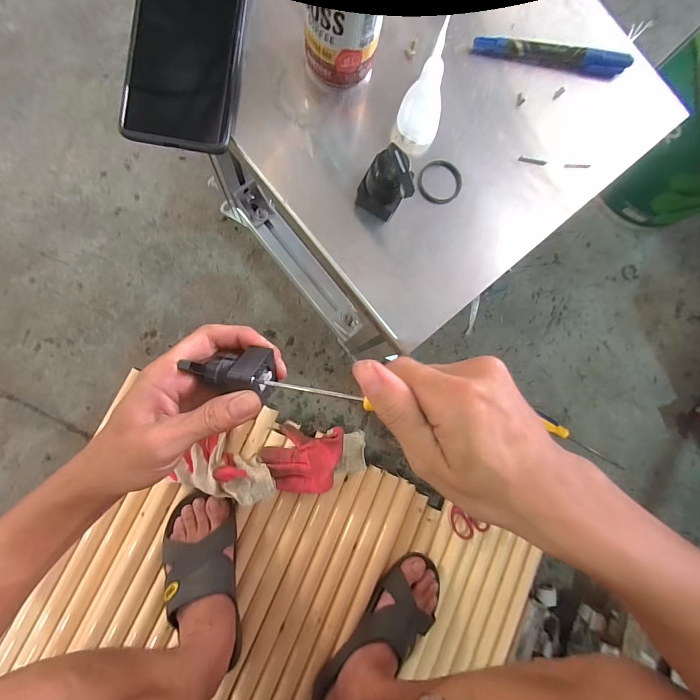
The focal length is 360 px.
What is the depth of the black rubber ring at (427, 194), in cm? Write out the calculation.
Opposite edges: (416, 182), (462, 182)
Actual size across the line of sight ≈ 3.7 cm
Size in pixels = 462 − 416 = 46 px
Depth = focal length × actual size / size in pixels = 360 × 3.7 / 46 = 29.0 cm
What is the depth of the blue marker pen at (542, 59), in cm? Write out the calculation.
Opposite edges: (472, 43), (629, 67)
Actual size across the line of sight ≈ 13.2 cm
Size in pixels = √((629 − 472)² + (67 − 43)²) = 159 px
Depth = focal length × actual size / size in pixels = 360 × 13.2 / 159 = 29.9 cm
